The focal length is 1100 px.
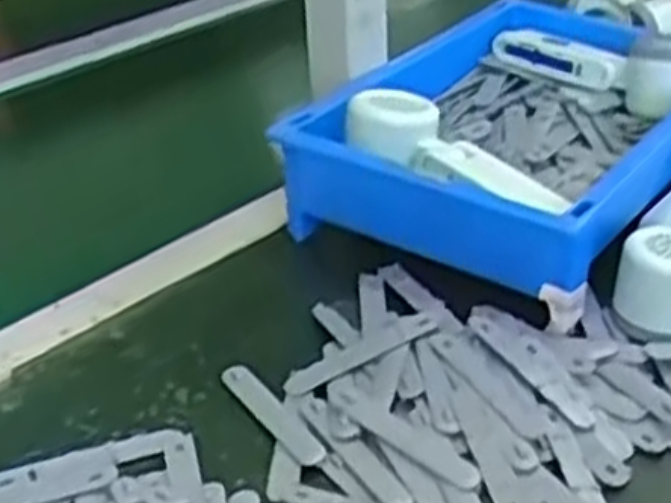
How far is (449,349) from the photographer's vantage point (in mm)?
596

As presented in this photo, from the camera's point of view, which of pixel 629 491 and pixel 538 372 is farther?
pixel 538 372

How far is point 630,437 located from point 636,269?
105 mm

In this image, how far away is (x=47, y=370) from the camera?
62.0 centimetres

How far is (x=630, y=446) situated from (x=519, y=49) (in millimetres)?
377

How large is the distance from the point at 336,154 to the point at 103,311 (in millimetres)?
168

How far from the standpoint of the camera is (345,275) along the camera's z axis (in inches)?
27.72

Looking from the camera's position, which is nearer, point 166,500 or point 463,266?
point 166,500

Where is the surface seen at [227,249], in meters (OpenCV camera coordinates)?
(-0.070, -0.001, 0.729)

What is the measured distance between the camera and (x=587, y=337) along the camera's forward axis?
63.4cm

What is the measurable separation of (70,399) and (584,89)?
1.412 feet

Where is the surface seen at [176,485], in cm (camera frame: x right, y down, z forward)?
(-7.6, 11.3, 53.3)

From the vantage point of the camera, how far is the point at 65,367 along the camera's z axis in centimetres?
62.2

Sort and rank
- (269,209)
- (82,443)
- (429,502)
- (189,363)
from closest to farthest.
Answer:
(429,502)
(82,443)
(189,363)
(269,209)

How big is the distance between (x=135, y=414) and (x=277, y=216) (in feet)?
0.638

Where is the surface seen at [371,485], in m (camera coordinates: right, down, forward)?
(0.017, 0.114, 0.530)

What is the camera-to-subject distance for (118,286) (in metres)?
0.695

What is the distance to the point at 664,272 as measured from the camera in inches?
23.73

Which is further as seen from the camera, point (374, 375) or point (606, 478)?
point (374, 375)

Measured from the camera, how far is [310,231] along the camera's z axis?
729 millimetres

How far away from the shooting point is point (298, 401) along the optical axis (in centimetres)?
58.7

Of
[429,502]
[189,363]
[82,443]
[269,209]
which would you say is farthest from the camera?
[269,209]

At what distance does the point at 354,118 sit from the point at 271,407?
7.73 inches
